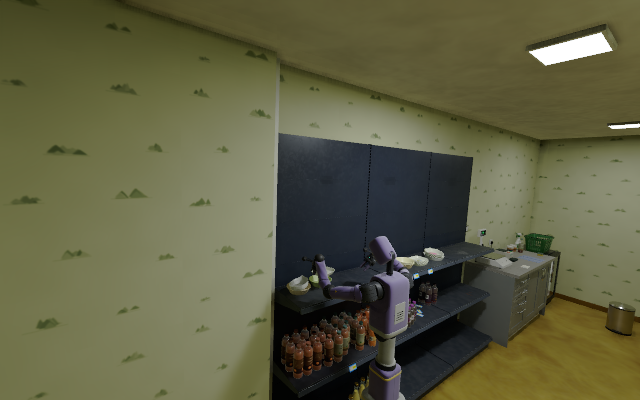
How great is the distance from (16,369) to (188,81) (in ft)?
4.752

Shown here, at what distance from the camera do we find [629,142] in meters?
4.061

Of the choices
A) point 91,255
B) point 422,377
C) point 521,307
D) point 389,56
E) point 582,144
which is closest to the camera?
point 91,255

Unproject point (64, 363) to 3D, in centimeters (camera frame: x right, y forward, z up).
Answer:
(-113.8, 123.0, -72.8)

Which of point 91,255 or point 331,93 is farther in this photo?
point 331,93

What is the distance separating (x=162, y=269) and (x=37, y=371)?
596mm

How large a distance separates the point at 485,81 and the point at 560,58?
52.9cm

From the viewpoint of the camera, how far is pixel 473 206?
3.678 meters

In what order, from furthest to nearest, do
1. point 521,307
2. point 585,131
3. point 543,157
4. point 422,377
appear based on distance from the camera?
point 543,157 → point 585,131 → point 521,307 → point 422,377

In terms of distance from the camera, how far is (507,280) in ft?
10.760

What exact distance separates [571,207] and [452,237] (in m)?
2.912

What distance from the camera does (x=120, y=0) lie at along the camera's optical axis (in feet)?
3.915

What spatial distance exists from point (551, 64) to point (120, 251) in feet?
8.538

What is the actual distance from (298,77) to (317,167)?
0.637 meters

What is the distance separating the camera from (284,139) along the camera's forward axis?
1847mm

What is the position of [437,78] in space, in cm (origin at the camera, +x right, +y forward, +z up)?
(85.0, 199.9, 87.9)

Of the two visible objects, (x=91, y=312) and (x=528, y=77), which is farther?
(x=528, y=77)

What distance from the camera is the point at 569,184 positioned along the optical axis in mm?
4613

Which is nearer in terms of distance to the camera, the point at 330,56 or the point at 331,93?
the point at 330,56

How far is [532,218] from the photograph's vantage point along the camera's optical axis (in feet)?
16.531

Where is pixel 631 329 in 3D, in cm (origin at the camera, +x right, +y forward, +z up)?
(414.1, 367.3, -172.1)

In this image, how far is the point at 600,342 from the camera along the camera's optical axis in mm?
3504

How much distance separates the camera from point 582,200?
14.731ft
